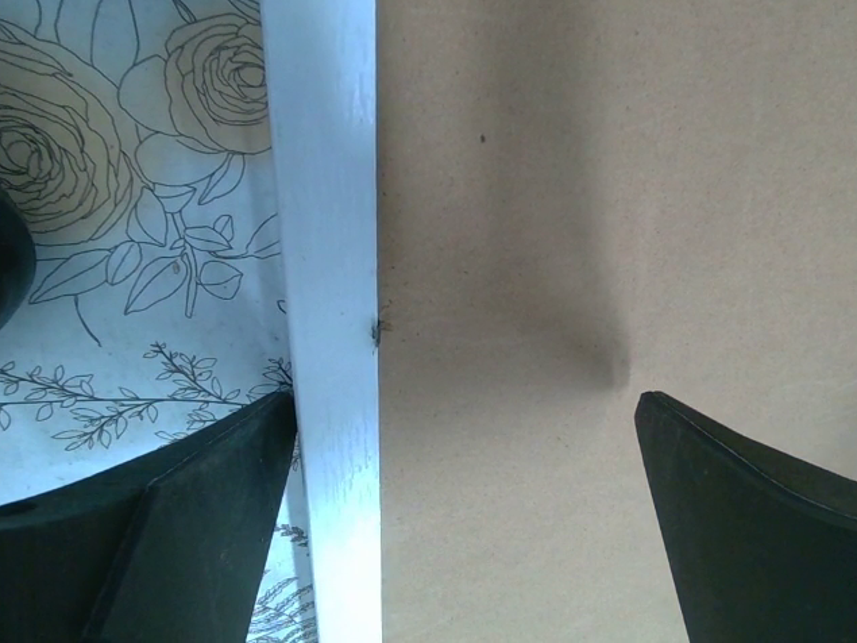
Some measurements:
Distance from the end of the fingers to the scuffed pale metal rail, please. 90 mm.
